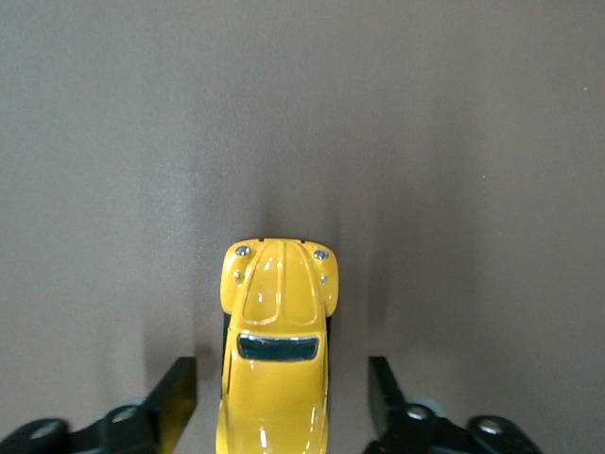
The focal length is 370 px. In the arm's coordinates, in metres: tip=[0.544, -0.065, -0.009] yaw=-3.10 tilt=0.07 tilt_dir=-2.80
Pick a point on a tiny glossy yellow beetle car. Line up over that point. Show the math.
Tiny glossy yellow beetle car: at (276, 345)
Spot straight below the gripper: (282, 369)
Offset right in the image ≈ -0.002 m
Offset up in the image ≈ 0.022 m
Image right, in the arm's axes = (cos(yaw), sin(yaw)) = (cos(-3.10), sin(-3.10)) = (-0.999, -0.042)
Image up, in the arm's axes = (-sin(yaw), cos(yaw)) = (0.042, -0.999)
Move = offset right * image right + offset up * image up = -0.002 * (-0.999, -0.042) + 0.022 * (0.042, -0.999) = (0.003, -0.022) m
Goal = tip + move = (0.544, -0.065) + (0.003, -0.022) = (0.547, -0.087) m
Length of the move = sqrt(0.003^2 + (-0.022)^2) = 0.022 m
Lined up before moving (within 0.02 m)? 0.022 >= 0.02, so no
